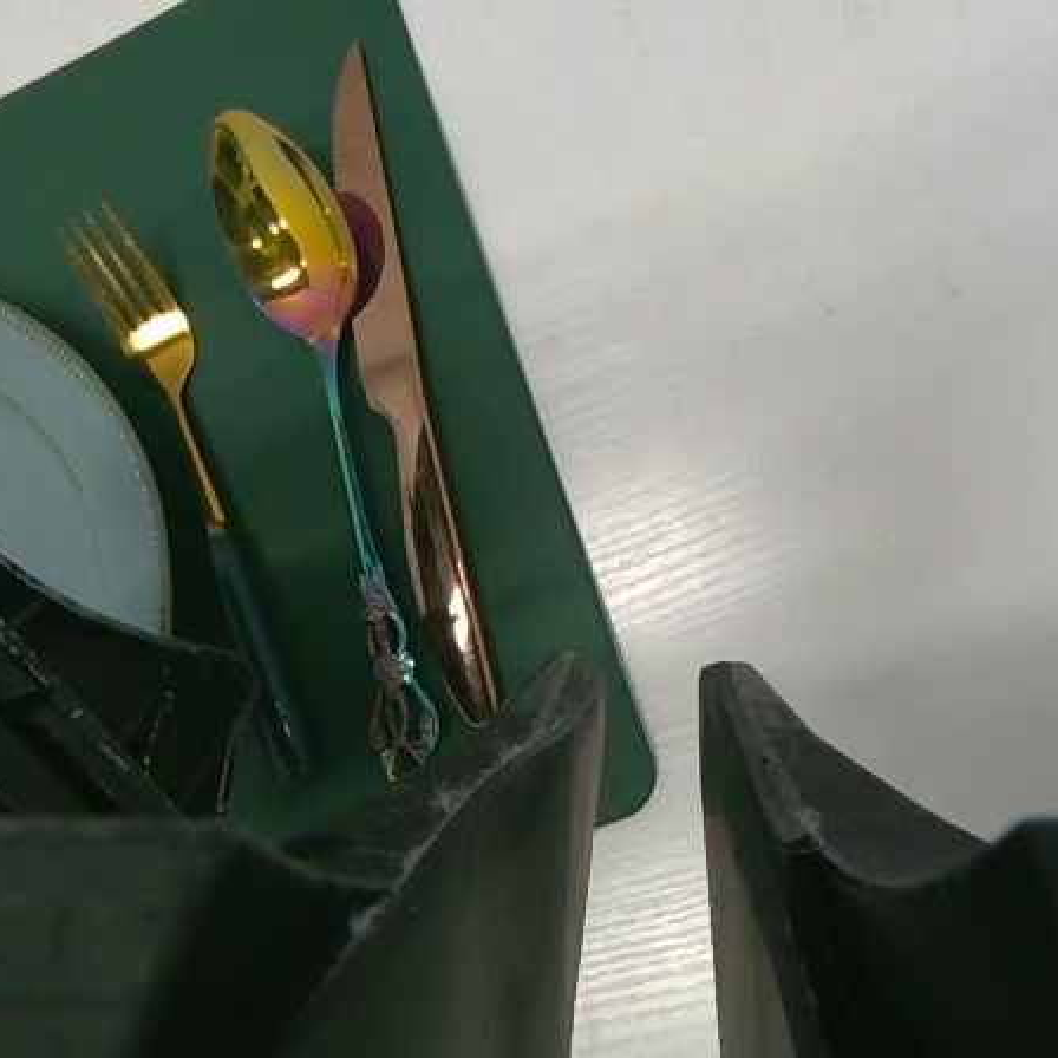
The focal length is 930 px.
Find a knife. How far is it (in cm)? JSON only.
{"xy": [381, 324], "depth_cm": 28.3}
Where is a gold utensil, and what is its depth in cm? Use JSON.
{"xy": [131, 294], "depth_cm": 30.1}
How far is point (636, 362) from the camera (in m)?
0.274
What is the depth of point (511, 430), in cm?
27.8
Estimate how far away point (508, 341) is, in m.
0.280
